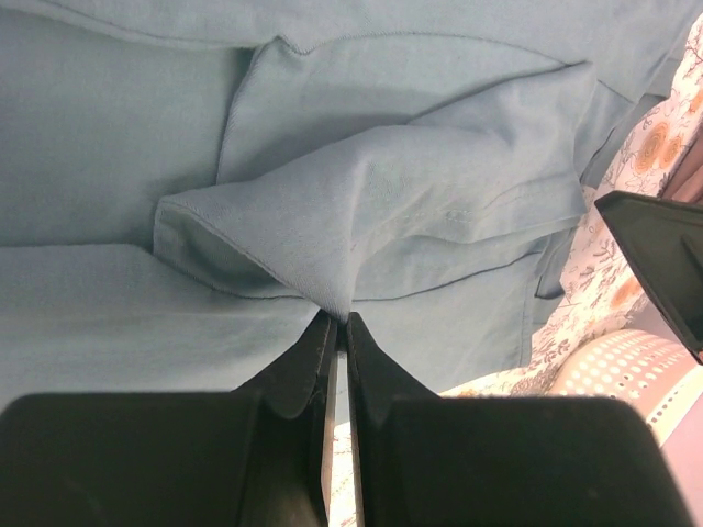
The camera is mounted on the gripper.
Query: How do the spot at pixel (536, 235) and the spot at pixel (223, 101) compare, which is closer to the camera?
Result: The spot at pixel (223, 101).
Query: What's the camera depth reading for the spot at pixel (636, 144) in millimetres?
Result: 299 mm.
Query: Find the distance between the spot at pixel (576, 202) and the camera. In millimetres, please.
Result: 249 mm.
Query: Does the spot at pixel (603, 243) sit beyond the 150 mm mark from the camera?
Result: Yes.
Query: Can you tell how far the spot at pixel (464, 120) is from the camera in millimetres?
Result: 179 mm.
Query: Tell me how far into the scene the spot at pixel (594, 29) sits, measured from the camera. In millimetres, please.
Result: 210 mm.
